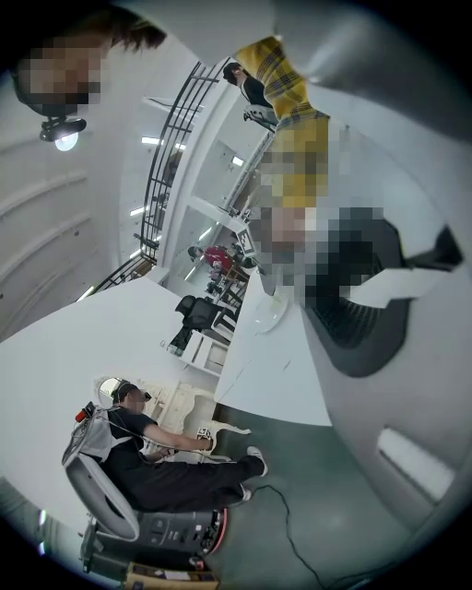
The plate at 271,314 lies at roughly 0.37 m from the camera.
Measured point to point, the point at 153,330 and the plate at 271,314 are 1.85 m apart.
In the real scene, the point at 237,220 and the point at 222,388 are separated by 2.99 m, point to point.
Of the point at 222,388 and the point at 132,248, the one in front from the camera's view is the point at 222,388.
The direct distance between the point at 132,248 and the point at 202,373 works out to 6.59 m.
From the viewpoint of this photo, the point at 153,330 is 1.73 m away.
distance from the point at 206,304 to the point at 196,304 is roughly 0.13 m
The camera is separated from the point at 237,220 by 2.73 m.
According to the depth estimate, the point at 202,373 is 1.69 m from the camera.
